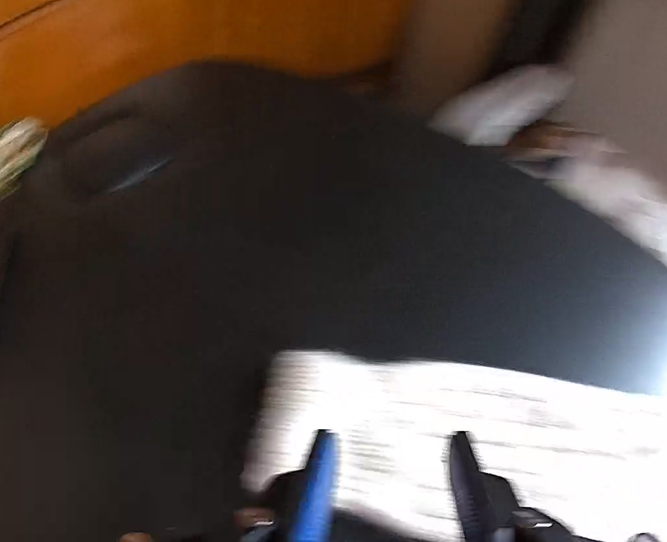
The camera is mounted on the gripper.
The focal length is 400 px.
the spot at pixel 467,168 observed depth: 37.0 centimeters
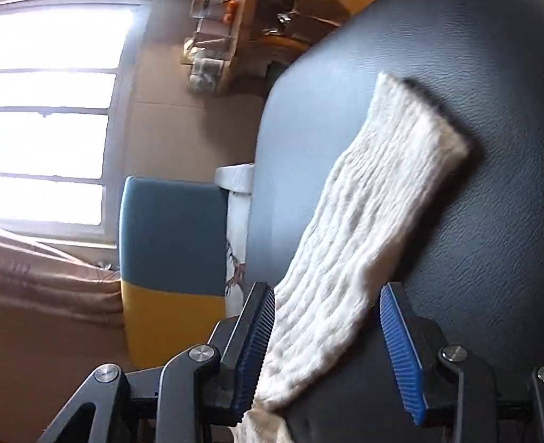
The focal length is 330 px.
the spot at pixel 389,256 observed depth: 19.2 centimeters
